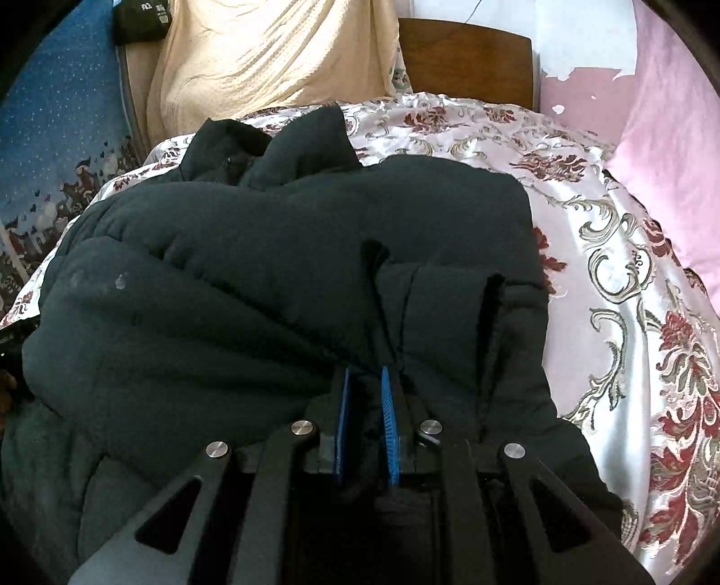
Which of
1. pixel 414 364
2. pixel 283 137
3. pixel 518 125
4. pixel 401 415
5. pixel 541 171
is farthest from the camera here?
pixel 518 125

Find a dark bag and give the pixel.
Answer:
(141,16)

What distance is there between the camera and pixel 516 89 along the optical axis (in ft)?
3.238

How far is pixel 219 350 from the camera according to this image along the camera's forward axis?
105 mm

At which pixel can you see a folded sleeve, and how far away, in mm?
(445, 315), 107 mm

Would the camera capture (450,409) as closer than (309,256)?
Yes

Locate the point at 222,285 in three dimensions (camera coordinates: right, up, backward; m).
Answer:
(-0.065, 0.004, -0.119)

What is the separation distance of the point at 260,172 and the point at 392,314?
0.202 meters

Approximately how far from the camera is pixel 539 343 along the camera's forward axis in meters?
0.114

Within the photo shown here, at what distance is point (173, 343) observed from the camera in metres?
0.100

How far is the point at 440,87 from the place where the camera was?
107.7cm

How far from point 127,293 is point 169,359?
42mm

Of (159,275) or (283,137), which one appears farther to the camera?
(283,137)

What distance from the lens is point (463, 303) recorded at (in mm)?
105

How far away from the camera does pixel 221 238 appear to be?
125 mm

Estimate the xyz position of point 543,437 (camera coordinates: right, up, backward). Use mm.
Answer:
(79, -61, -88)

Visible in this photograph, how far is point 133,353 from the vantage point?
89 mm

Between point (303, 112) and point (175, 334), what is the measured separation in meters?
0.855

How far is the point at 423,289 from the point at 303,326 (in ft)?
0.173

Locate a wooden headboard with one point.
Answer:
(463,58)
